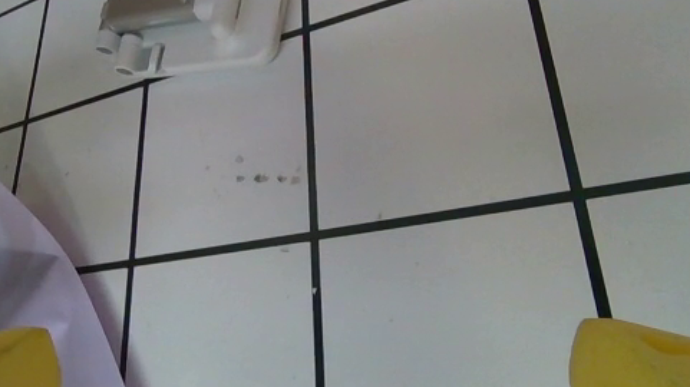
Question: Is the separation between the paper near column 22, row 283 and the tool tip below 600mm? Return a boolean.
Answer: True

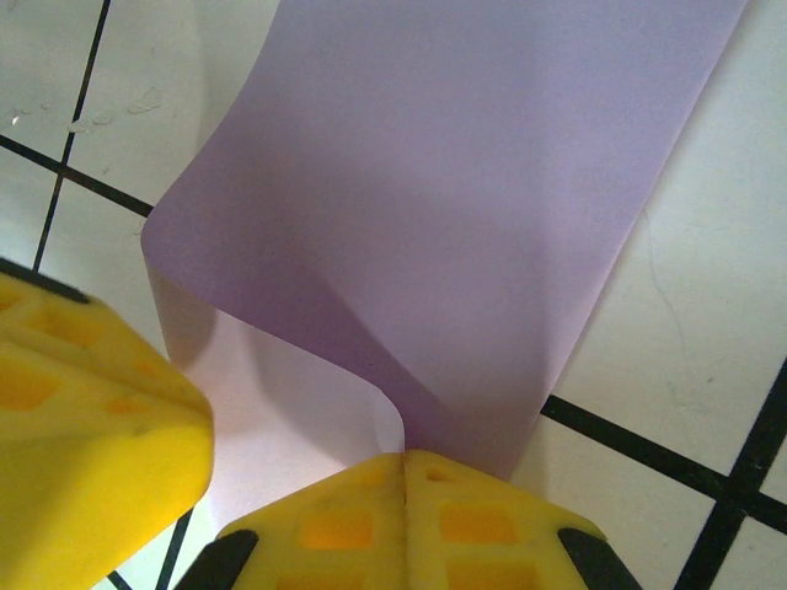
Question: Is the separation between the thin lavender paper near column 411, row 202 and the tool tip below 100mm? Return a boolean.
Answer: True

